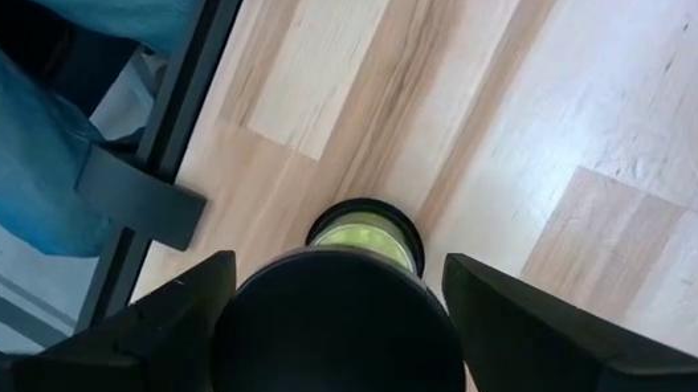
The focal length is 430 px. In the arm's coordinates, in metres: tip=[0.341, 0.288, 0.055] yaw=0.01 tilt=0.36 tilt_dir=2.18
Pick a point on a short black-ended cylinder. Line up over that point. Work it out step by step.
Short black-ended cylinder: pixel (339, 346)
Where the gripper would land: (342, 271)
Gap right in the image ≈ 0.004 m
Gap up in the image ≈ -0.004 m
Image right, in the arm's axes = (cos(yaw), sin(yaw)) = (cos(0.01), sin(0.01)) = (1.000, 0.010)
Image up, in the arm's axes = (-sin(yaw), cos(yaw)) = (-0.010, 1.000)
Move = gap right · image right + gap up · image up = 0.004 · (1.000, 0.010) + (-0.004) · (-0.010, 1.000) = (0.004, -0.004) m
Target = tip + move = (0.341, 0.288) + (0.004, -0.004) = (0.345, 0.284) m
Length of the move = √(0.004² + (-0.004)²) = 0.006 m
Already lined up (within 0.02 m)? 0.006 < 0.02, so yes
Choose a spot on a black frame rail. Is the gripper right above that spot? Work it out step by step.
Black frame rail: pixel (160, 155)
Where the gripper would land: (342, 271)
Gap right in the image ≈ -0.085 m
Gap up in the image ≈ 0.032 m
Image right, in the arm's axes = (cos(yaw), sin(yaw)) = (cos(0.01), sin(0.01)) = (1.000, 0.010)
Image up, in the arm's axes = (-sin(yaw), cos(yaw)) = (-0.010, 1.000)
Move = gap right · image right + gap up · image up = -0.085 · (1.000, 0.010) + 0.032 · (-0.010, 1.000) = (-0.085, 0.031) m
Target = tip + move = (0.341, 0.288) + (-0.085, 0.031) = (0.256, 0.319) m
Length of the move = √((-0.085)² + 0.031²) = 0.090 m
Lined up (within 0.02 m)? 0.090 ≥ 0.02, so no
